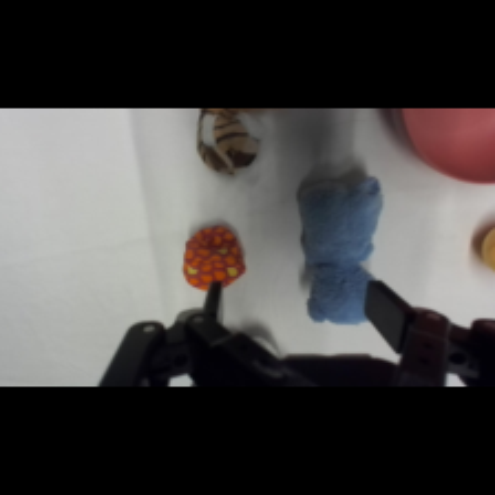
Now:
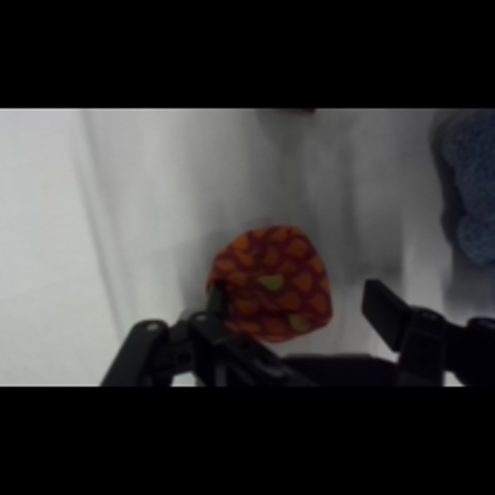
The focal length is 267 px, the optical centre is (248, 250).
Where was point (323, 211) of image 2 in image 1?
[239, 226]
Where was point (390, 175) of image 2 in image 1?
[275, 212]
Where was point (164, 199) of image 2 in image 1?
[149, 210]
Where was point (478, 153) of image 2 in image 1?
[305, 214]
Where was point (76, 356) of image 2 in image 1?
[92, 292]
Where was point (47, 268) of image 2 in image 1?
[75, 241]
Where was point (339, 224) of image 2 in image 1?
[247, 234]
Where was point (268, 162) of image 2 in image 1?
[210, 196]
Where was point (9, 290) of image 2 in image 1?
[51, 251]
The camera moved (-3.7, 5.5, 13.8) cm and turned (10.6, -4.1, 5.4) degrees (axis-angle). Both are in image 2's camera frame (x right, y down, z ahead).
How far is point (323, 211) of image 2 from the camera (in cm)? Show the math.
In image 1: (239, 226)
Lens distortion: small
Without the rotation = (239, 226) rotated by (-10.6, 4.1, -5.4) degrees = (258, 276)
Disparity in x = 258 - 323 = -65 px
Pixels from centre = 258 - 248 = 10 px
Depth = (focal length × move right - pixels from centre × move ahead) / disparity = (267 × (-3.7) - 10 × 13.8) / (-65) = (-987.9 - 138) / (-65) = -1125.9 / (-65) = 17.3 cm
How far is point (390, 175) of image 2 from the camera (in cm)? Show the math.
In image 1: (275, 212)
Lens distortion: small
Without the rotation = (275, 212) rotated by (-10.6, 4.1, -5.4) degrees = (293, 258)
Disparity in x = 293 - 390 = -97 px
Pixels from centre = 293 - 248 = 45 px
Depth = (focal length × move right - pixels from centre × move ahead) / disparity = (267 × (-3.7) - 45 × 13.8) / (-97) = (-987.9 - 621) / (-97) = -1608.9 / (-97) = 16.6 cm
